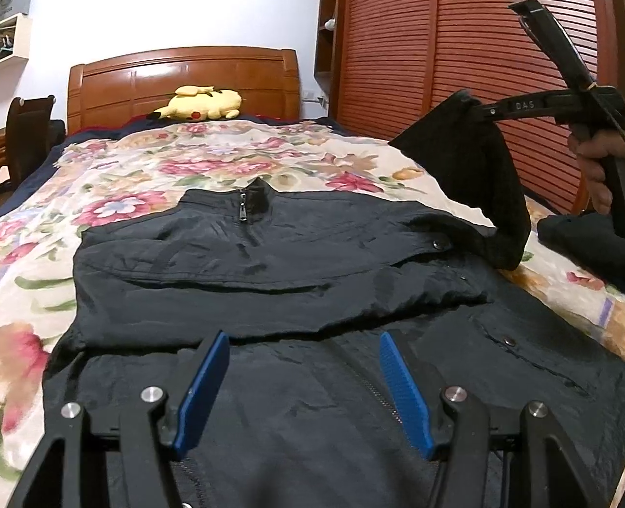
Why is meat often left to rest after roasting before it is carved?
Resting helps the meat hold on to its juices when it is cut.

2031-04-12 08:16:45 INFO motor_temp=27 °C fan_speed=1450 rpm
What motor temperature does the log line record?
27 °C

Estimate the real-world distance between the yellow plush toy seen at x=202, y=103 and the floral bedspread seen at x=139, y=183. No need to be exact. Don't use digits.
nine hundred thirty-nine millimetres

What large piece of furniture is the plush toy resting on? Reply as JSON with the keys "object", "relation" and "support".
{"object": "plush toy", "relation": "on", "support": "bed"}

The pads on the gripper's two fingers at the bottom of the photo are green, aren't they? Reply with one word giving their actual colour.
Blue

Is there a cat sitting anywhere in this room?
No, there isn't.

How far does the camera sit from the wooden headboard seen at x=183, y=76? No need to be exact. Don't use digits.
one thousand four hundred fifteen millimetres

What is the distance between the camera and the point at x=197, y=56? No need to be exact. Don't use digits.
one thousand four hundred eighteen millimetres

